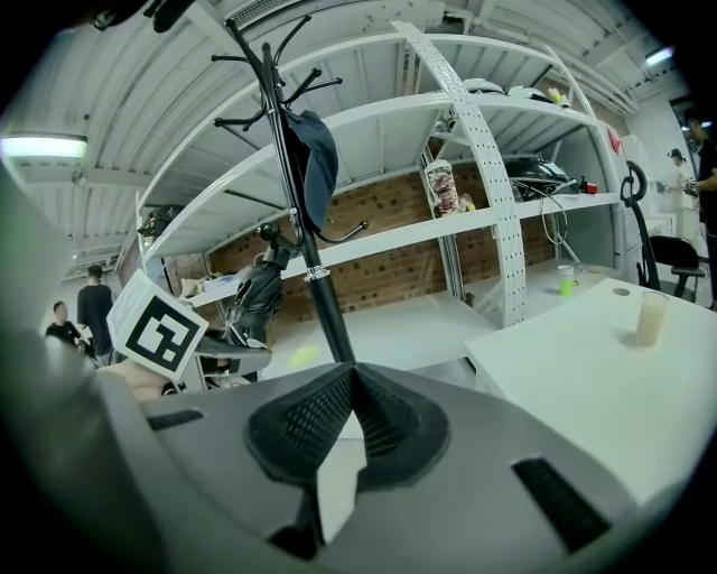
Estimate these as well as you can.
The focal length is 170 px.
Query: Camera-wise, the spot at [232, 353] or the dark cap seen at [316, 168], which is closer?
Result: Closer: the spot at [232, 353]
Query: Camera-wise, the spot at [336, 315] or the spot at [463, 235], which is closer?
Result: Closer: the spot at [336, 315]
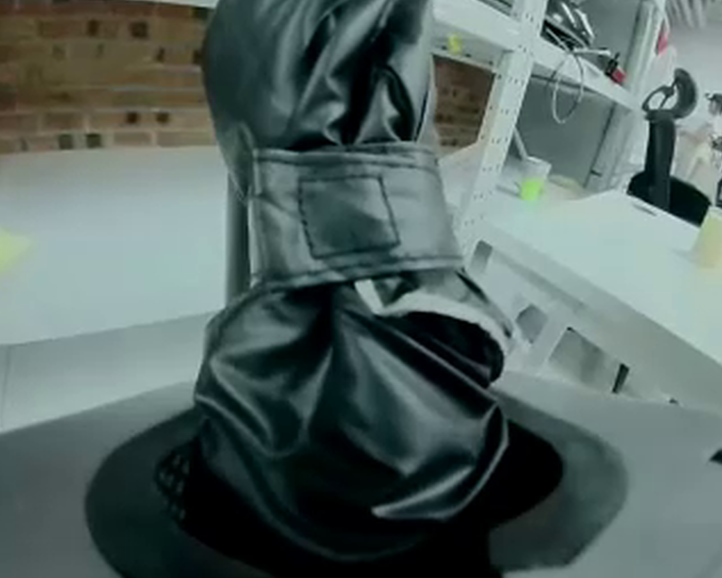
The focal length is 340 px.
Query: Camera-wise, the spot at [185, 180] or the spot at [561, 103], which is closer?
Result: Closer: the spot at [185, 180]
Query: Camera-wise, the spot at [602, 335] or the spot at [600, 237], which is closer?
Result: Closer: the spot at [602, 335]
